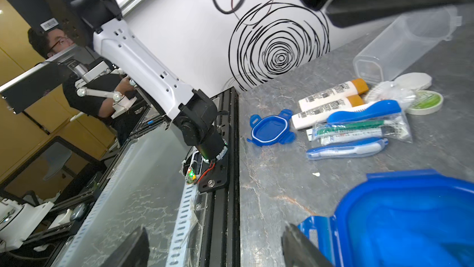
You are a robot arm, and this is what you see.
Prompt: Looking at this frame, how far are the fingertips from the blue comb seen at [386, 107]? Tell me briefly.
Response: approx 338 mm

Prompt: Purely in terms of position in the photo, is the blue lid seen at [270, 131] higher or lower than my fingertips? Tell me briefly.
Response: The blue lid seen at [270, 131] is higher in the photo.

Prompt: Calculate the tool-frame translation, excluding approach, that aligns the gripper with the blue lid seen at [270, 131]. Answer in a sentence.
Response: Move the gripper 121 mm right and 112 mm down.

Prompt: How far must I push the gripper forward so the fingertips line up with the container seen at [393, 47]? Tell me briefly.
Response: 308 mm in the pointing direction.

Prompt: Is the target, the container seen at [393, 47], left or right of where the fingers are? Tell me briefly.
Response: From what I can see, right.

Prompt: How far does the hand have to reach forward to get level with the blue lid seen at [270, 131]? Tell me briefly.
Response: Approx. 316 mm.

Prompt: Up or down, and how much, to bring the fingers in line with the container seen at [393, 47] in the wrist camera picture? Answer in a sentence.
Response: That's 54 mm up, gripper frame.

